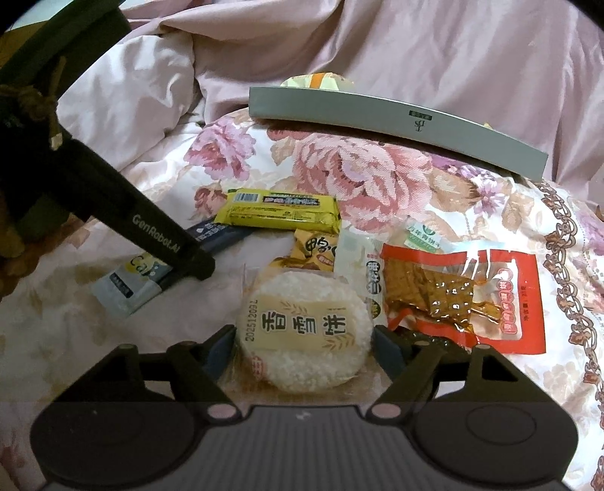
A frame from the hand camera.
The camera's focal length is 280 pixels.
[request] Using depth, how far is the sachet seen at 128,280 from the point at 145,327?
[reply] 4.5 cm.
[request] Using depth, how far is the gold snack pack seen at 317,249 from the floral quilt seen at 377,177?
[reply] 11.4 cm.
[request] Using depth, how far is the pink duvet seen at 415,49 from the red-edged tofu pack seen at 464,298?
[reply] 51.3 cm.
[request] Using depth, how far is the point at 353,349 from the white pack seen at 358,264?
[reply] 8.1 cm.
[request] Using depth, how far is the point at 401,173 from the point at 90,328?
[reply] 29.7 cm.
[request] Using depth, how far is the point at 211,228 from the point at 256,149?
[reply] 12.7 cm.
